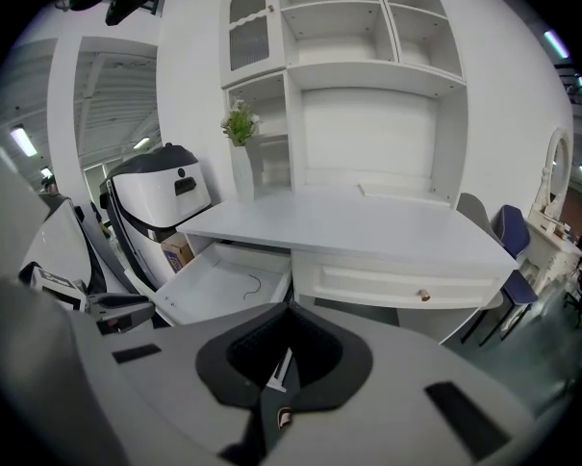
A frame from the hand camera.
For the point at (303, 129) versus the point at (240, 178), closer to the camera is the point at (240, 178).
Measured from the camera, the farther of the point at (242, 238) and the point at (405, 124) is the point at (405, 124).
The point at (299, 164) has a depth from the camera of 62cm.
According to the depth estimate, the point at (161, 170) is 54cm from the camera.
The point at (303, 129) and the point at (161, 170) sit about 74cm from each other.
